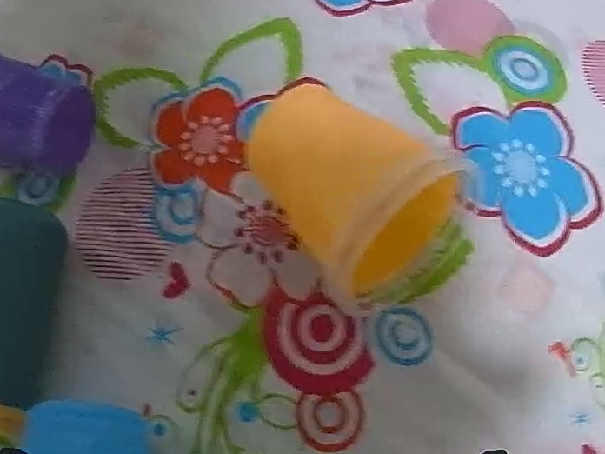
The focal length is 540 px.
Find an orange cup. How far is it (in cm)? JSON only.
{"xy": [357, 190], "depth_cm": 17.9}
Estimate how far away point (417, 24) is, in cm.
27.0
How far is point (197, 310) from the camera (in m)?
0.251
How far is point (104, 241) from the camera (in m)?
0.273
